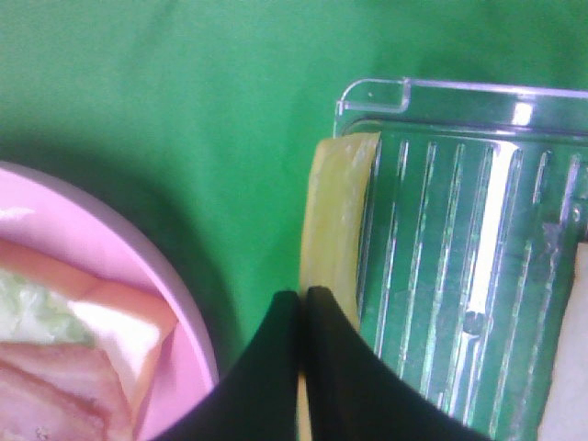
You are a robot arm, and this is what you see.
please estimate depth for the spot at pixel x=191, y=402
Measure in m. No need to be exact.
roughly 0.21 metres

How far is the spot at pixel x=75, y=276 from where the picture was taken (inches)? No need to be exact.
roughly 8 inches

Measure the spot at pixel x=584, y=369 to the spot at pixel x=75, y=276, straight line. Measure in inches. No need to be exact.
roughly 8 inches

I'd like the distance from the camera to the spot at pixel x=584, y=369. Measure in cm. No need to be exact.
roughly 18 centimetres

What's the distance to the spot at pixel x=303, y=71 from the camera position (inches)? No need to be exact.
roughly 7 inches

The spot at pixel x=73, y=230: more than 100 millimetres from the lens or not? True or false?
true

